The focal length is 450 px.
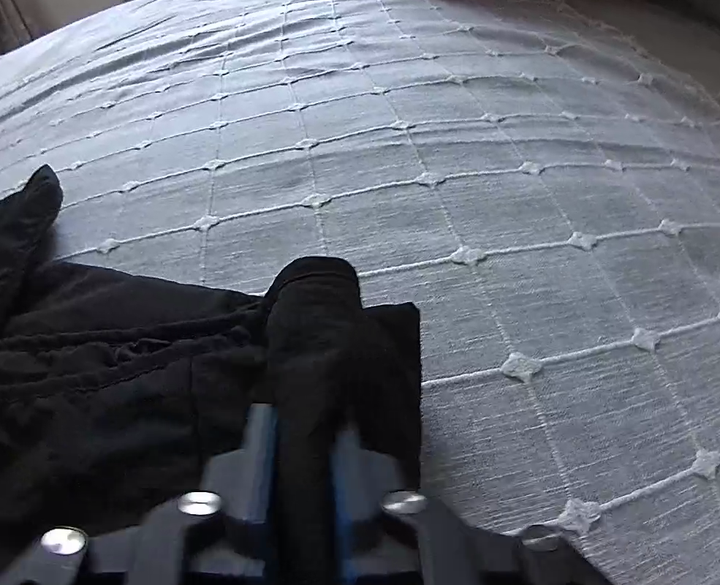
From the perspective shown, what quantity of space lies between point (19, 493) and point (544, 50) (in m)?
0.558

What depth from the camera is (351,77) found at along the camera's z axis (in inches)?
15.17

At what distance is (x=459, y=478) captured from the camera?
150mm

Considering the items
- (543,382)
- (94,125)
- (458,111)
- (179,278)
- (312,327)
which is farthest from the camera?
(94,125)

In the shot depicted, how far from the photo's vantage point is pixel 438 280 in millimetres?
213

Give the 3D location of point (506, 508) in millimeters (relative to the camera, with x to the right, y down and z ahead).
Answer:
(54, 75, 141)

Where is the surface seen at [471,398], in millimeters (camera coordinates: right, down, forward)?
(44, 41, 171)

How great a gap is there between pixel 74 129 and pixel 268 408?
1.536ft

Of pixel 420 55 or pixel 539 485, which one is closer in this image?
pixel 539 485

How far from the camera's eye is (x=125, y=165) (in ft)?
1.070

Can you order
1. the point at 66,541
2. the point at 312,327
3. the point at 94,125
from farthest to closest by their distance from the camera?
the point at 94,125 > the point at 312,327 > the point at 66,541

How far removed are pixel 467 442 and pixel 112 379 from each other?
0.142 m

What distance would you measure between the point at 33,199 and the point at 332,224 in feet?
0.742

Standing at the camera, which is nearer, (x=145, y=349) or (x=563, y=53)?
(x=145, y=349)

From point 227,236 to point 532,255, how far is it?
165 mm

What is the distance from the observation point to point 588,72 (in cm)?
37.3

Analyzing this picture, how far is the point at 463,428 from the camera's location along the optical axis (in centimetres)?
16.3

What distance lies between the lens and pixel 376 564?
6.8 centimetres

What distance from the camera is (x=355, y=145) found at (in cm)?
30.0

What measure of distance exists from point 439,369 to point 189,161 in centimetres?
24.2

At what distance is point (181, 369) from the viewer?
161mm

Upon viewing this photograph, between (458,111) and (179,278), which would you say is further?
(458,111)

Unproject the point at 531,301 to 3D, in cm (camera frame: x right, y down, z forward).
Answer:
(8.0, 0.4, 20.1)
